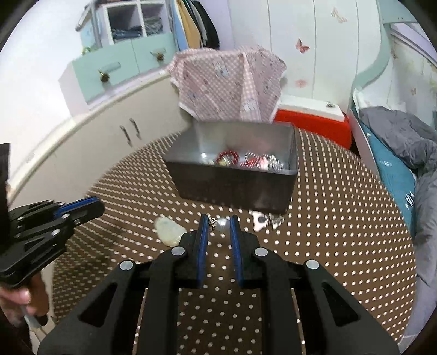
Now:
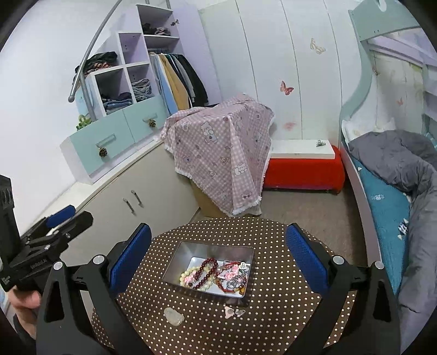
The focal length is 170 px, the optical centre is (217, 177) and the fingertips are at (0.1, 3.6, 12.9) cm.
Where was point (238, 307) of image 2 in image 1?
[272, 213]
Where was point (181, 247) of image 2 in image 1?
[193, 130]
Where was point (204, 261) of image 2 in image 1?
[221, 153]
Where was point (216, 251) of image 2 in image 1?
[235, 143]
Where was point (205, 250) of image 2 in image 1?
[222, 139]
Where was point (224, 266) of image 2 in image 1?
[247, 162]
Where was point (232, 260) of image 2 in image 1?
[257, 153]
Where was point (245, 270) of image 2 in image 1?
[275, 166]
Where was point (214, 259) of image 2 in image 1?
[234, 152]
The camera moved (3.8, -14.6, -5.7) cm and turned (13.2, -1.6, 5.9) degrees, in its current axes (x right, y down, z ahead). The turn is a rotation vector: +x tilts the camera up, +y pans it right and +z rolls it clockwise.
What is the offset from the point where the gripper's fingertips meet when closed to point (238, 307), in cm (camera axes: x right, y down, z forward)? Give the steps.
Same point in image 1: (272, 213)
Lens distortion: too large to triangulate
Depth ≈ 22.7 cm
Right of the camera ≈ 3.5 cm
Down from the camera ≈ 22.3 cm
Offset = (right, down, depth) - fingertips = (3.5, 22.3, 22.7) - (0.1, 3.6, 12.9) = (3.4, 18.7, 9.8) cm
Would the fingertips close on that exact spot? no
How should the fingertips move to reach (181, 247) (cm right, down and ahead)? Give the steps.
Same point in image 1: (193, 130)
Lens distortion: too large to triangulate
Depth ≈ 30.1 cm
Right of the camera ≈ -7.0 cm
Down from the camera ≈ 13.3 cm
Offset = (right, down, depth) - fingertips = (-7.0, 13.3, 30.1) - (0.1, 3.6, 12.9) = (-7.1, 9.7, 17.2) cm
Would the fingertips close on that exact spot? no
